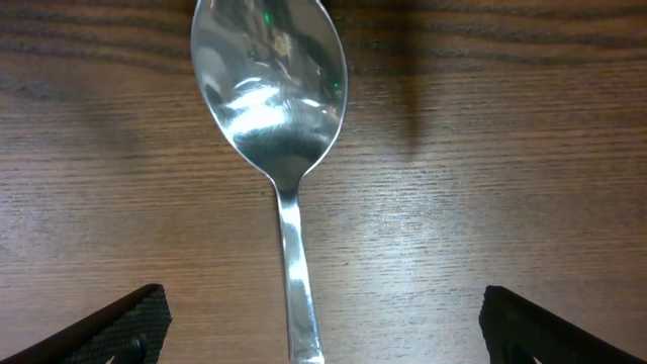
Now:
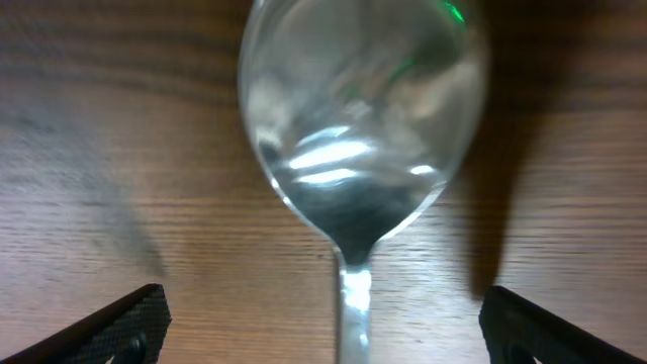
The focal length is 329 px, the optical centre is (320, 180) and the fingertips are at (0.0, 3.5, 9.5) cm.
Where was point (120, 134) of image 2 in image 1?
[104, 99]
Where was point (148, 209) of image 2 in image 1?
[126, 161]
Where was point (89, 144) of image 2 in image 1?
[78, 108]
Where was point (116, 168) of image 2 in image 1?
[100, 127]
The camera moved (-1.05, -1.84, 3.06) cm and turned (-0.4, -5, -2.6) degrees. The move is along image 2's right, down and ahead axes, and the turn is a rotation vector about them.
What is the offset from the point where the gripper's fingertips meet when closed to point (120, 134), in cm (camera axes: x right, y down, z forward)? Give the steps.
In image 1: (104, 99)
Lens distortion: small
With the camera's turn undone = (104, 99) rotated by (0.4, 5, 2.6) degrees = (146, 92)
Shift in y = 92 - 134 = -42 px
Pixels from centre = 92 - 180 = -88 px
Depth = (focal length × move down - pixels from centre × move ahead) / shift = (329 × (-1.84) - (-88) × 3.06) / (-42) = (-605.36 - (-269.28)) / (-42) = -336.08 / (-42) = 8.0 cm
Right of the camera = (x - centre x) × depth / focal length = (120 - 320) × 8.0 / 329 = -4.9 cm
Down from the camera = (y - centre y) × depth / focal length = (134 - 180) × 8.0 / 329 = -1.1 cm
From the fingertips = (right, down, depth) - fingertips = (-4.9, -1.1, 8.0) - (0.0, 3.5, 9.5) = (-4.9, -4.6, -1.5) cm
Between the fingers? no
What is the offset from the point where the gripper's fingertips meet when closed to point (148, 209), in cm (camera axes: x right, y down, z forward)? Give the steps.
In image 1: (126, 161)
Lens distortion: small
With the camera's turn undone = (126, 161) rotated by (0.4, 5, 2.6) degrees = (164, 152)
Shift in y = 152 - 209 = -57 px
Pixels from centre = 152 - 180 = -28 px
Depth = (focal length × move down - pixels from centre × move ahead) / shift = (329 × (-1.84) - (-28) × 3.06) / (-57) = (-605.36 - (-85.68)) / (-57) = -519.68 / (-57) = 9.1 cm
Right of the camera = (x - centre x) × depth / focal length = (148 - 320) × 9.1 / 329 = -4.8 cm
Down from the camera = (y - centre y) × depth / focal length = (209 - 180) × 9.1 / 329 = 0.8 cm
From the fingertips = (right, down, depth) - fingertips = (-4.8, 0.8, 9.1) - (0.0, 3.5, 9.5) = (-4.8, -2.7, -0.4) cm
Between the fingers? no
